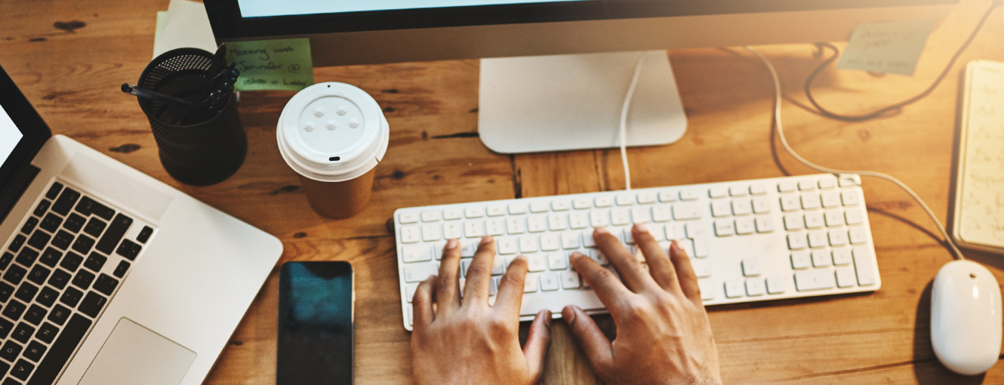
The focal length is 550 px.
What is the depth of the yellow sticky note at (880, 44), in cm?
56.7
